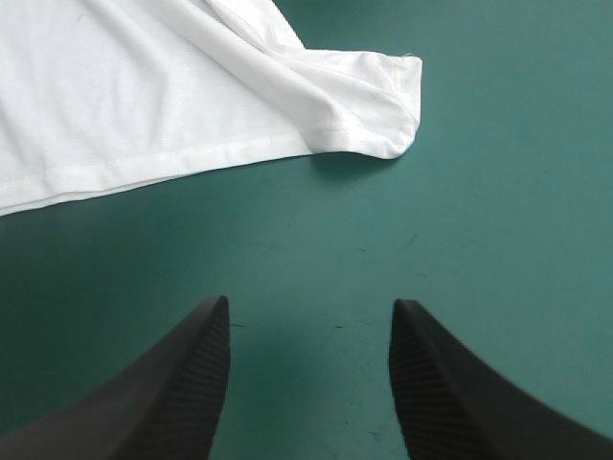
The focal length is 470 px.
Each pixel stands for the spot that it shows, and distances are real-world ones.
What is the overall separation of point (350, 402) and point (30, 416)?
0.198 m

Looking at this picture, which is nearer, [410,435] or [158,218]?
[410,435]

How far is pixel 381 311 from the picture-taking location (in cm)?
32.4

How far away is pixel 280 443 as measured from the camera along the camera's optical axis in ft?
0.976

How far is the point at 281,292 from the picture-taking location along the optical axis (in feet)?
1.056

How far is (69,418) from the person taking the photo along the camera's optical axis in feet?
0.223

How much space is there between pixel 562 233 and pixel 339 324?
0.178 metres

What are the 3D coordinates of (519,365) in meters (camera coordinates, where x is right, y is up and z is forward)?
(0.145, -0.107, 0.322)

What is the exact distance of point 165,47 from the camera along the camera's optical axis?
1.196 feet

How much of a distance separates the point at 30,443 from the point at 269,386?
26.0cm

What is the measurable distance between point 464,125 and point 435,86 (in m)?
0.038

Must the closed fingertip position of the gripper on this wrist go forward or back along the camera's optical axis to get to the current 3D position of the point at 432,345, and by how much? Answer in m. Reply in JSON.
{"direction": "back", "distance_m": 0.028}

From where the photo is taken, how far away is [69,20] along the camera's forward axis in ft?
1.204

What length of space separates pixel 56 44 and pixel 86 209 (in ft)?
0.439

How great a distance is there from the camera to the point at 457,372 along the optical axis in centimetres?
8.5

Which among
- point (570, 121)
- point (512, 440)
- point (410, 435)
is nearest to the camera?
point (512, 440)

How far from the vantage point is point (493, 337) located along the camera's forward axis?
0.325 metres

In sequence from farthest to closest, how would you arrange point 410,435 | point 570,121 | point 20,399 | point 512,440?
1. point 570,121
2. point 20,399
3. point 410,435
4. point 512,440

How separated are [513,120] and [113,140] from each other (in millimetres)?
301

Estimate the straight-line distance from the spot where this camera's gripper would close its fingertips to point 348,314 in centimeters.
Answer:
20.5

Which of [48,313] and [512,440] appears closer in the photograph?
[512,440]

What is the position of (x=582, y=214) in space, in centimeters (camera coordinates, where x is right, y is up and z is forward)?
(20.6, -0.5, 35.4)

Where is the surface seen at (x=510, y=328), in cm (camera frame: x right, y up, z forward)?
(14.1, -8.3, 32.8)

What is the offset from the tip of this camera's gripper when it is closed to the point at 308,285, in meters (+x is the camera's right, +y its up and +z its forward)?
(0.001, -0.021, 0.202)

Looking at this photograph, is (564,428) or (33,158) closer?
(564,428)

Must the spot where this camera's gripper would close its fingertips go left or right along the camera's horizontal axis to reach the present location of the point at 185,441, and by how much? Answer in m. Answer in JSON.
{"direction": "left", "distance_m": 0.022}

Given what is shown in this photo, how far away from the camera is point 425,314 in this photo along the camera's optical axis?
109mm
